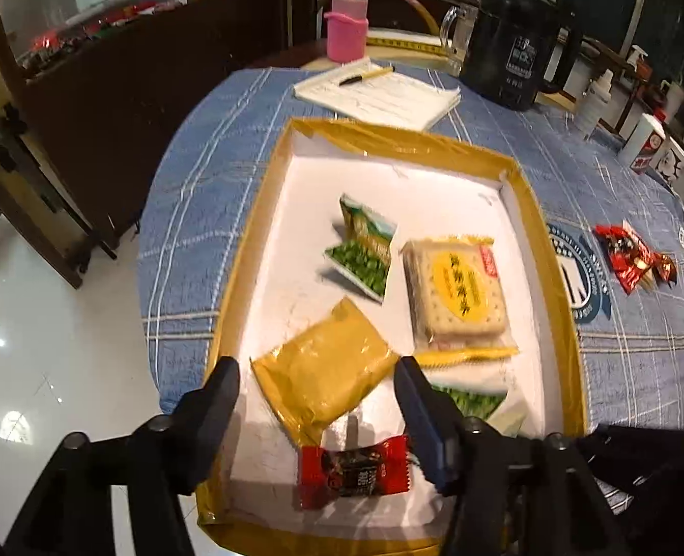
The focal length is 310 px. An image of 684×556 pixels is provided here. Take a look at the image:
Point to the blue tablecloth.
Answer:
(633, 356)

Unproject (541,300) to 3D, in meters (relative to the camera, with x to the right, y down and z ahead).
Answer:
(0.164, 0.017, 0.220)

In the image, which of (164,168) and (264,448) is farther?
(164,168)

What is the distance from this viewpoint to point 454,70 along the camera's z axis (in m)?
0.505

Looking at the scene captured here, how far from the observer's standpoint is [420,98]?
14.91 inches

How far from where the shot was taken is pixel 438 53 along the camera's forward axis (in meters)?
0.594

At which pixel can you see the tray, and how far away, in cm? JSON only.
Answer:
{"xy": [237, 274], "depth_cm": 17.4}

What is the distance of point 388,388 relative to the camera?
0.185m

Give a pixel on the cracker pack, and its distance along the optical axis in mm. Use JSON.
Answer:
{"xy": [459, 292], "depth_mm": 205}

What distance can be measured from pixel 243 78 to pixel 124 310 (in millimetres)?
962

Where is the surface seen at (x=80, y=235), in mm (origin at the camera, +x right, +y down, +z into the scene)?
(-1070, -186, 950)

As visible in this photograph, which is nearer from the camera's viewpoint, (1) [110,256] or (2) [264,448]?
(2) [264,448]

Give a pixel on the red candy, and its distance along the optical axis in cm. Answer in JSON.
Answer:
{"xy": [352, 470], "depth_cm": 14.2}

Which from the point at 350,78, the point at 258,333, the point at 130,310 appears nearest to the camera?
the point at 258,333

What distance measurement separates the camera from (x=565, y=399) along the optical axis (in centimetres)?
16.7

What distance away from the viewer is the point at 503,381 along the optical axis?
0.194m

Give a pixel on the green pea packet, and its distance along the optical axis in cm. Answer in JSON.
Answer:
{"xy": [364, 256], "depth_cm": 20.4}

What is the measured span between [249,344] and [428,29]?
166.5 centimetres

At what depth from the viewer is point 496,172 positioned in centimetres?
28.3

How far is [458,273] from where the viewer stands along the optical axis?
0.212 m

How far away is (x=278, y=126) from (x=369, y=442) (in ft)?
1.053

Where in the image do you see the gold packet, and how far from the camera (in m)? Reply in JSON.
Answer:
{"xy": [326, 373], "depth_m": 0.159}

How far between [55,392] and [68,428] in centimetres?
16.3
